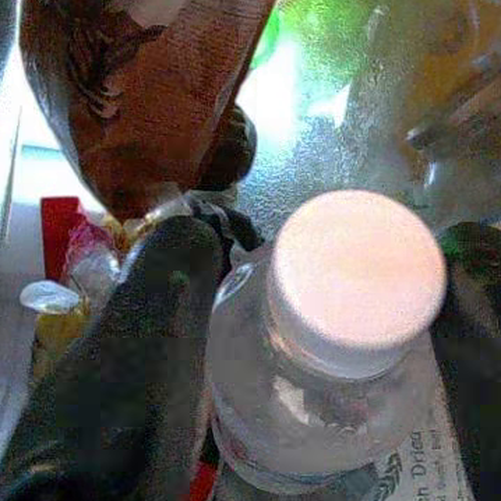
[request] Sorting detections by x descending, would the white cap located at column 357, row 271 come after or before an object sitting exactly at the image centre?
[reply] Before
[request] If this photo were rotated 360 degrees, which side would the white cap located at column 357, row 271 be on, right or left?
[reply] Right
